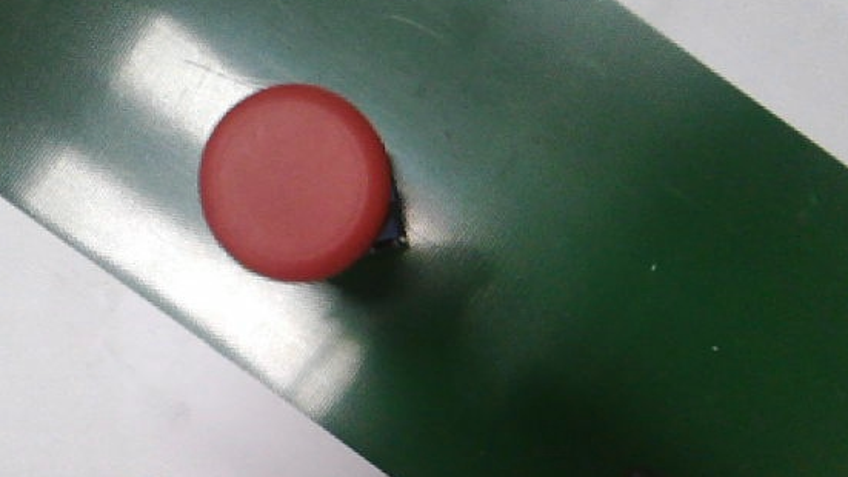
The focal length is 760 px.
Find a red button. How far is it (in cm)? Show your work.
Location: (296, 165)
Opposite edges: (296, 85), (296, 280)
Size in the image = 280 - 85 = 195 px
True size ≈ 3.0 cm
Depth = focal length × true size / size in the image = 760 × 3.0 / 195 = 11.7 cm
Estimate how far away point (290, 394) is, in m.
0.223
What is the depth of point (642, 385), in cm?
21.9
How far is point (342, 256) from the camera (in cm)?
11.9
